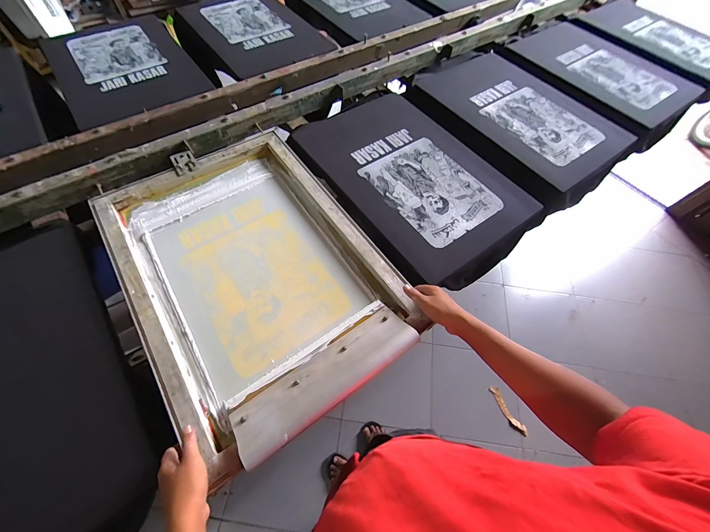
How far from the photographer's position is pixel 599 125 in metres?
0.932

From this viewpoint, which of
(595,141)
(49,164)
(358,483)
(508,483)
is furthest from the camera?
(595,141)

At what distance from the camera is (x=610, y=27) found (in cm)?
133.8

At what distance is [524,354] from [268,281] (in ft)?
1.586

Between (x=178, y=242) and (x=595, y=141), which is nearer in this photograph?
(x=178, y=242)

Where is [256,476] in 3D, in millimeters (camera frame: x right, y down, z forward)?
(-383, 816, 1155)

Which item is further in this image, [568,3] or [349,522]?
[568,3]

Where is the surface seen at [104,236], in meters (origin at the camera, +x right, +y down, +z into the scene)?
(-0.534, -0.062, 0.636)

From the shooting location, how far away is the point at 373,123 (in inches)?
36.45

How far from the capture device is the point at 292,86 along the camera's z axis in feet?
3.169

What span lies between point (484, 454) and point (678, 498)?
0.521 ft

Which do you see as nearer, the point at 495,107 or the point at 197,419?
the point at 197,419

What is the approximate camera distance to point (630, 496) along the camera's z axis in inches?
8.20

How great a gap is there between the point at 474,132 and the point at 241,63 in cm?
81.7

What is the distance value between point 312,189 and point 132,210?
1.403ft

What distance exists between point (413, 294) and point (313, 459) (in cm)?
101.5

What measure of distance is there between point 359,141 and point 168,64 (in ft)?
2.392

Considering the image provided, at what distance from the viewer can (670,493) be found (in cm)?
20.7

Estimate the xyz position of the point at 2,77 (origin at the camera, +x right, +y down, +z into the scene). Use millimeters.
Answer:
(-1094, -585, 926)

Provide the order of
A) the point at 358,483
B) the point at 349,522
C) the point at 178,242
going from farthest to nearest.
the point at 178,242
the point at 358,483
the point at 349,522

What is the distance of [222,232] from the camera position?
68.7cm

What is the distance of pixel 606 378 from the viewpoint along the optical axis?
1470 mm

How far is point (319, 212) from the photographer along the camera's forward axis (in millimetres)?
726
